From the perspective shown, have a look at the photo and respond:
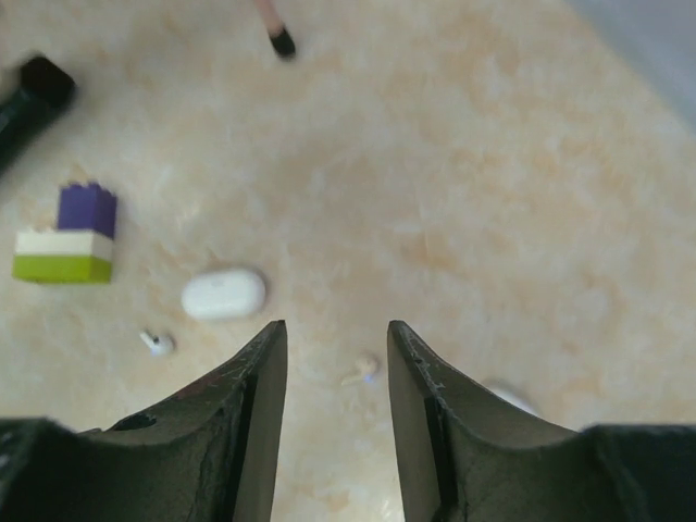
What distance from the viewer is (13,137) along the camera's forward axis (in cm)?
40.4

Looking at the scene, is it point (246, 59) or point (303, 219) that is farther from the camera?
point (246, 59)

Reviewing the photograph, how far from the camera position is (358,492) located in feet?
1.177

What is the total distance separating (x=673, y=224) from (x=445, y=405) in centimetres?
40.3

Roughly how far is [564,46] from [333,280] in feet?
0.983

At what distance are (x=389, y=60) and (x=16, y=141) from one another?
33.7cm

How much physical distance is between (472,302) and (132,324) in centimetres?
28.3

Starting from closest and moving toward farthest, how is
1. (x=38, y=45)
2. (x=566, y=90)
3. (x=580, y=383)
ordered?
1. (x=580, y=383)
2. (x=566, y=90)
3. (x=38, y=45)

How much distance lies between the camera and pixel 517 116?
1.355 feet

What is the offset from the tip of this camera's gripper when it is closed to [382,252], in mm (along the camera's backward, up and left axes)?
(-246, 28, -32)

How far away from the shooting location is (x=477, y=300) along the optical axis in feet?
1.258

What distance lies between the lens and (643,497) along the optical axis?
0.031m

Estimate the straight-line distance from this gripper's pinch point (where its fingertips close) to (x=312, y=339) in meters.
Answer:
0.240

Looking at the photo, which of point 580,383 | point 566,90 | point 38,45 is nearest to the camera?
point 580,383

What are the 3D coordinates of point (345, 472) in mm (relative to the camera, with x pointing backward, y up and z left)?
(-362, -164, 2)

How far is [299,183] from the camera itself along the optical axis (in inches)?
16.15

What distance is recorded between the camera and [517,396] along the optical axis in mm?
367

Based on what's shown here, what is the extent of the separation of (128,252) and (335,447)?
0.239 metres

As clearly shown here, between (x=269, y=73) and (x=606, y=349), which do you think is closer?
(x=606, y=349)

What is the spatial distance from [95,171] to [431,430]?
1.433ft

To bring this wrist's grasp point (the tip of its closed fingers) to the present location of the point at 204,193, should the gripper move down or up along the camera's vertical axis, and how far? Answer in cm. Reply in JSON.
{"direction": "up", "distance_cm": 8.1}

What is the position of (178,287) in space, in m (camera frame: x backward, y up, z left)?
(-0.397, -0.023, 0.143)

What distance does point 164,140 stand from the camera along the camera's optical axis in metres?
0.424

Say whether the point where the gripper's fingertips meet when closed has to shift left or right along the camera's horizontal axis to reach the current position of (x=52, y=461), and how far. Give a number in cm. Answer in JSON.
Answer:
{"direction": "left", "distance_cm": 1.8}

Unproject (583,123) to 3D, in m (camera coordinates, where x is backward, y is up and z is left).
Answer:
(-0.409, 0.121, -0.206)

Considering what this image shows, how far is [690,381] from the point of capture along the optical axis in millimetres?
363

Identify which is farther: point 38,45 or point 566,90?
point 38,45
